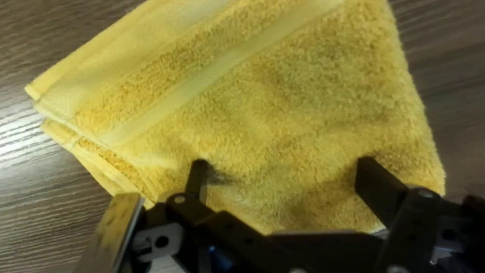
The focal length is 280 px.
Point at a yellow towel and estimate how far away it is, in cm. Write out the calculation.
Pixel: (262, 98)
Edge pixels: (45, 116), (425, 116)
Size in pixels = 425 - 45 = 380 px
Actual size ≈ 20.3 cm
Depth = focal length · actual size / size in pixels = 280 · 20.3 / 380 = 15.0 cm
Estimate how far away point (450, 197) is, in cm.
18.6
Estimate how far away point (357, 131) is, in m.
0.15
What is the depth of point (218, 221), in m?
0.09
